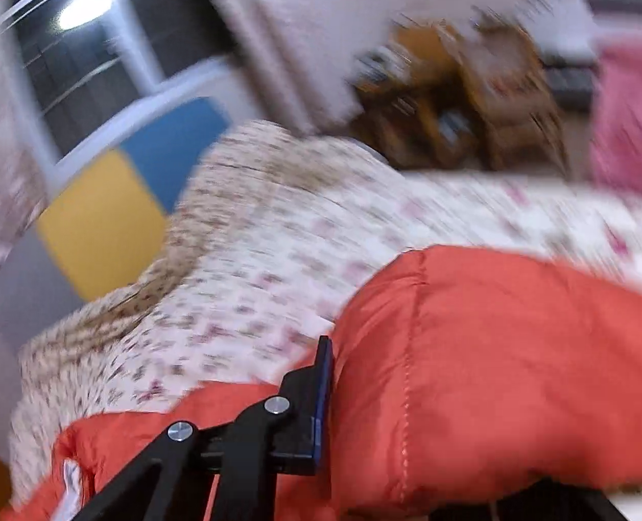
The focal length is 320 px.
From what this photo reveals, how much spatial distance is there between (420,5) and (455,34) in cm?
68.1

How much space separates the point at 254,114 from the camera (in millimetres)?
1294

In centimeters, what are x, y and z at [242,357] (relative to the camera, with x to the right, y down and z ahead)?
(-7.9, 9.5, 29.5)

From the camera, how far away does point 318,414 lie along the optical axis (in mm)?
75

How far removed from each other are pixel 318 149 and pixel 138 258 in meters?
0.631

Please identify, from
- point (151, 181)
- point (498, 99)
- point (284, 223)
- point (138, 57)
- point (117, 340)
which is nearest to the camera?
point (284, 223)

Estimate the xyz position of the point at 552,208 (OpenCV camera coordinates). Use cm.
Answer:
(23.1, -5.5, 25.0)

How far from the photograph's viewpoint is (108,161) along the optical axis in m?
0.834

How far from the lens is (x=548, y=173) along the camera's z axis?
1.096m

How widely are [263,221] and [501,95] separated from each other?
138.7cm

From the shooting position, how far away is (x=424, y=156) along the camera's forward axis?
1.408m

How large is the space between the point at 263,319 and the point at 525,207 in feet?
0.986

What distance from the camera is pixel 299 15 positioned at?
104.6cm

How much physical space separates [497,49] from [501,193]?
58.49 inches

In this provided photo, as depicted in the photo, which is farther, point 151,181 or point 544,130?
point 544,130

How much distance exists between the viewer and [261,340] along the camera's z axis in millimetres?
302

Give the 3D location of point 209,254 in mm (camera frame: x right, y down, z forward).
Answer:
(-348, -20, 938)

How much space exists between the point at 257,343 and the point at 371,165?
1.797 feet

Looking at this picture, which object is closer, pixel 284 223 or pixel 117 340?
pixel 284 223

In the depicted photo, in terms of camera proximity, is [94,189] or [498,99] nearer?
[94,189]

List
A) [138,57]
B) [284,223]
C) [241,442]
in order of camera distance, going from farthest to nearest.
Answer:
1. [138,57]
2. [284,223]
3. [241,442]

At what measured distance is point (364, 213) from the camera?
40.0 centimetres

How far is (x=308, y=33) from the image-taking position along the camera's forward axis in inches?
42.94
